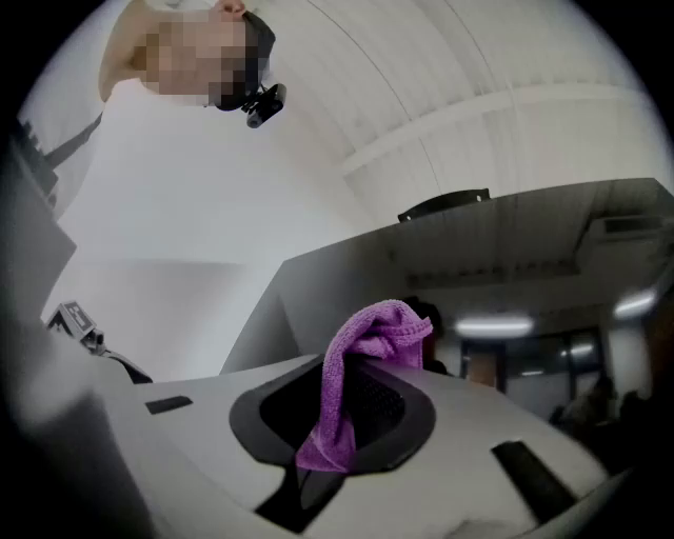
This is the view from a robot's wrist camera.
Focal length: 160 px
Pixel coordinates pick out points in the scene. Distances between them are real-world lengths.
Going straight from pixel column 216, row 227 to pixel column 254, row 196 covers 25.4 centimeters.
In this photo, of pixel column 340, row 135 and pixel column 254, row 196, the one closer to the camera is pixel column 254, row 196.
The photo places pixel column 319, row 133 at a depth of 119.0 centimeters.
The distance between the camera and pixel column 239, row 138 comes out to 63.4 centimeters.
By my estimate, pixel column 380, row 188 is 142.0 centimeters from the camera.
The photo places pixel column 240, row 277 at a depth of 59.3 centimeters.
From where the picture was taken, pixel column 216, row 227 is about 53.9 centimeters away.
